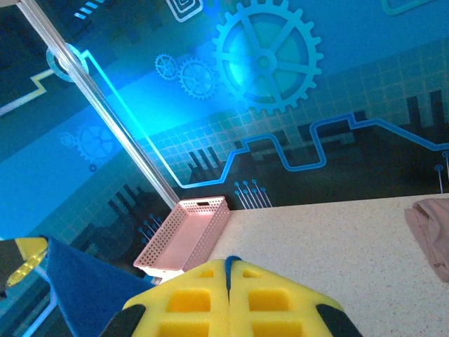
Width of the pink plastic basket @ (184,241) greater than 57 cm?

No

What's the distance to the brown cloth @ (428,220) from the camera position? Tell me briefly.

Estimated at 64.6 cm.

